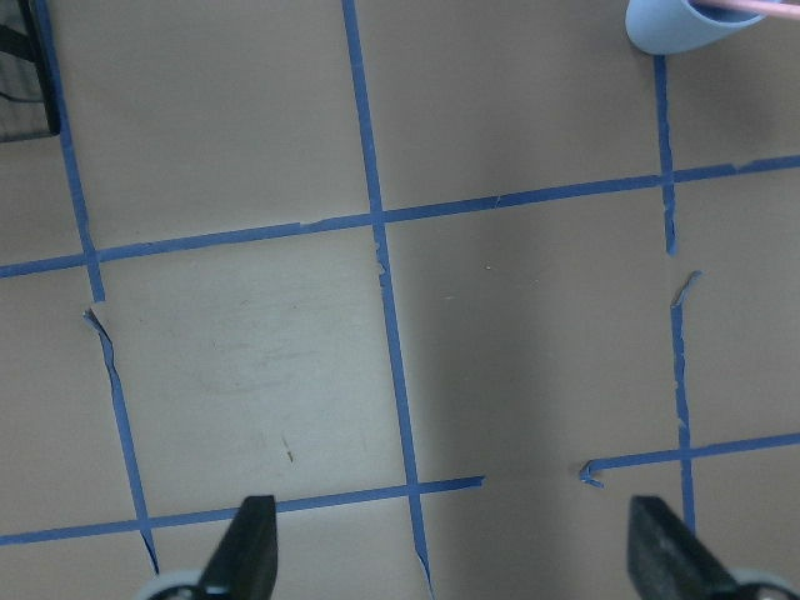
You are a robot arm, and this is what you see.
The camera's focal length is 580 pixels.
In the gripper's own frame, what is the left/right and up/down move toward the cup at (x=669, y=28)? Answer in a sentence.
It's 16.7 centimeters to the right and 21.7 centimeters up in the gripper's frame.
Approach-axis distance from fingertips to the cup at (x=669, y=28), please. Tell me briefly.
Around 26.2 centimeters to go.
